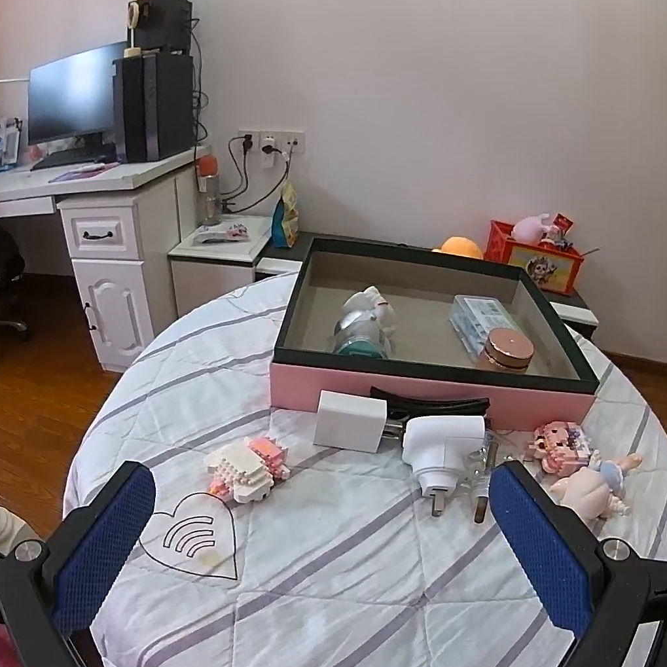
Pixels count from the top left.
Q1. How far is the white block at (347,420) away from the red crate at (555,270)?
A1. 50.9 in

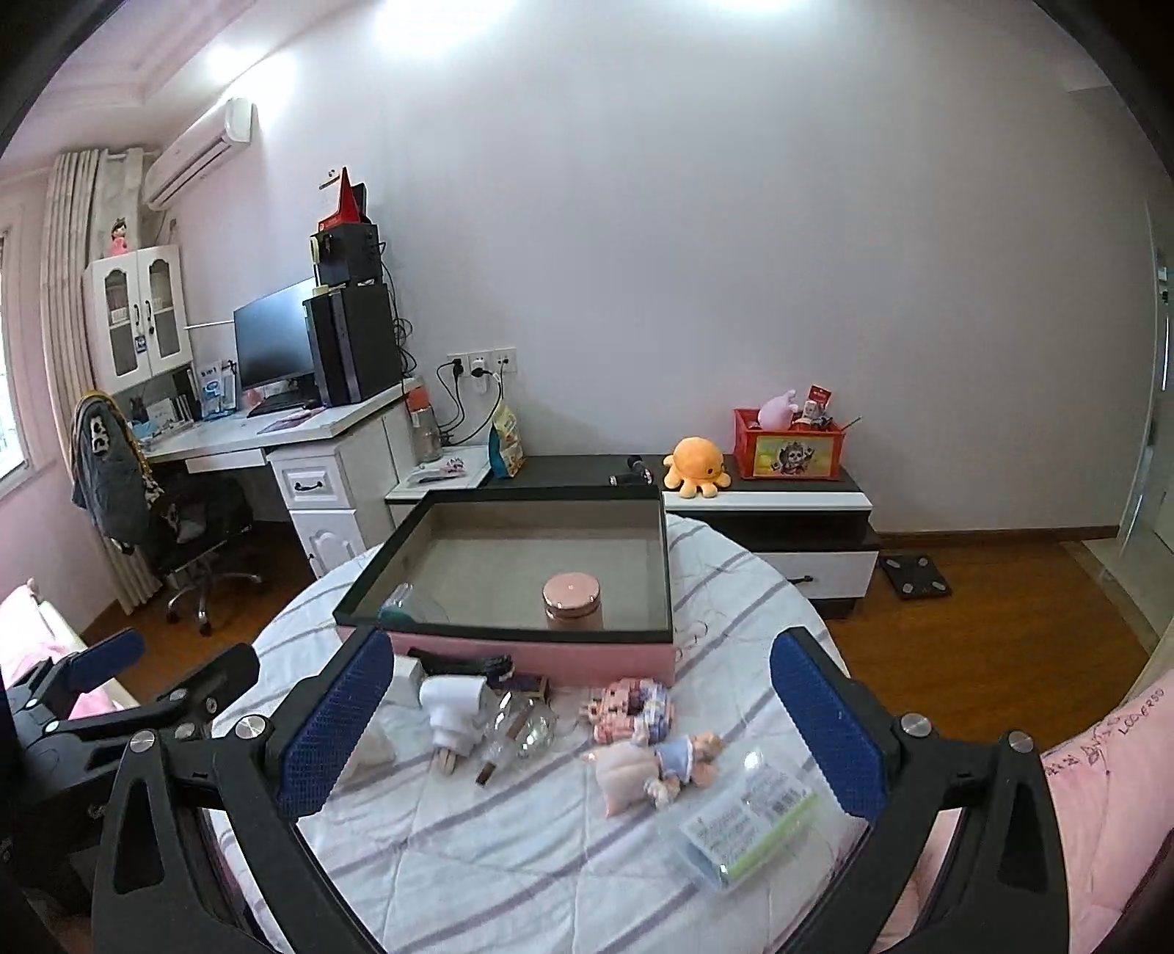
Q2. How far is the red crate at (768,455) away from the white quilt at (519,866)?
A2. 50.1 in

